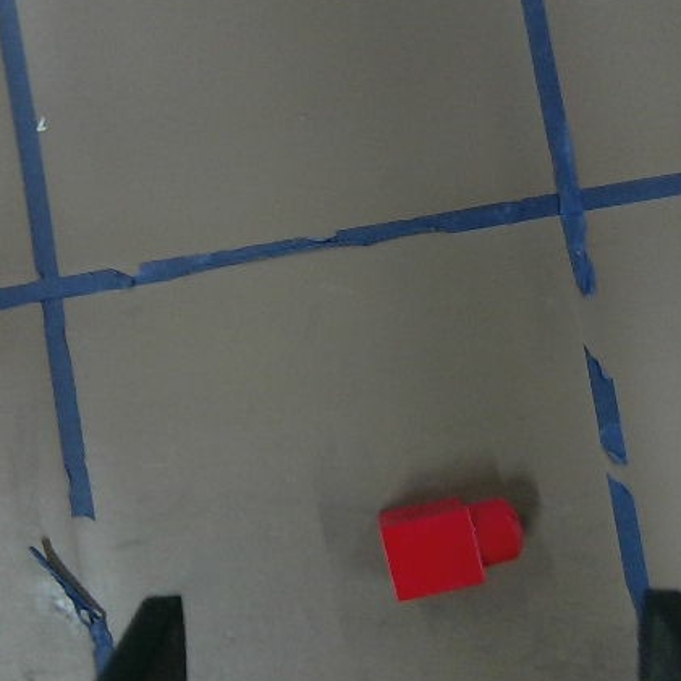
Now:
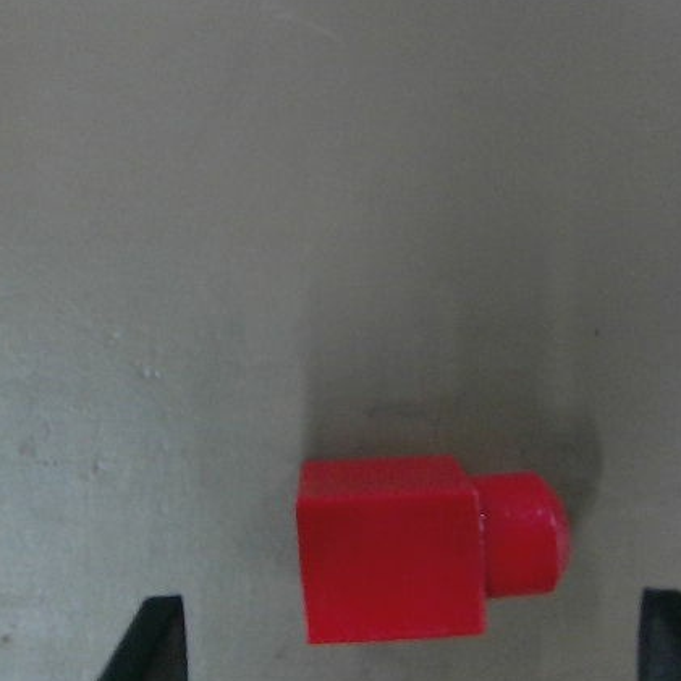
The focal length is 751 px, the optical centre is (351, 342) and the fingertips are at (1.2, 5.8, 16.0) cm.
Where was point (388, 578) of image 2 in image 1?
[431, 561]
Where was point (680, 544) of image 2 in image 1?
[589, 524]
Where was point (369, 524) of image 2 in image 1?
[418, 535]
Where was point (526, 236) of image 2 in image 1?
[472, 376]
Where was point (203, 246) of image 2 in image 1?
[307, 409]
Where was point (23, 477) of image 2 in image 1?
[231, 547]
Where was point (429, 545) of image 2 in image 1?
[449, 542]
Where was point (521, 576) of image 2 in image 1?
[500, 552]
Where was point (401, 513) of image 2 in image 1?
[433, 527]
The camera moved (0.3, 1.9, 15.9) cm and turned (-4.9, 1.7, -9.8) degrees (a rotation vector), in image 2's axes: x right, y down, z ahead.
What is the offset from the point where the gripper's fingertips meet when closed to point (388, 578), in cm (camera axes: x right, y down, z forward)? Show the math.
In image 1: (431, 561)
Lens distortion: small
Without the rotation = (431, 561) rotated by (4.9, -1.7, 9.8) degrees = (375, 501)
Shift in y = 501 - 578 = -77 px
Pixels from centre = 501 - 342 = 159 px
Depth = (focal length * move down - pixels from centre * move ahead) / shift = (751 * 1.9 - 159 * 15.9) / (-77) = (1426.9 - 2528.1) / (-77) = -1101.2 / (-77) = 14.3 cm
Right of the camera = (x - centre x) * depth / focal length = (388 - 351) * 14.3 / 751 = 0.7 cm
Down from the camera = (y - centre y) * depth / focal length = (578 - 342) * 14.3 / 751 = 4.5 cm
From the fingertips = (right, down, depth) - fingertips = (0.7, 4.5, 14.3) - (1.2, 5.8, 16.0) = (-0.5, -1.3, -1.7) cm
Between the fingers? maybe
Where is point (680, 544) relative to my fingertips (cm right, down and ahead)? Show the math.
In image 1: (589, 524)
Lens distortion: small
Without the rotation = (589, 524) rotated by (4.9, -1.7, 9.8) degrees = (533, 491)
Shift in x = 533 - 680 = -147 px
Pixels from centre = 533 - 351 = 182 px
Depth = (focal length * move right - pixels from centre * move ahead) / shift = (751 * 0.3 - 182 * 15.9) / (-147) = (225.3 - 2893.8) / (-147) = -2668.5 / (-147) = 18.2 cm
Right of the camera = (x - centre x) * depth / focal length = (680 - 351) * 18.2 / 751 = 8.0 cm
Down from the camera = (y - centre y) * depth / focal length = (544 - 342) * 18.2 / 751 = 4.9 cm
From the fingertips = (right, down, depth) - fingertips = (8.0, 4.9, 18.2) - (1.2, 5.8, 16.0) = (6.8, -0.9, 2.2) cm
Between the fingers? no
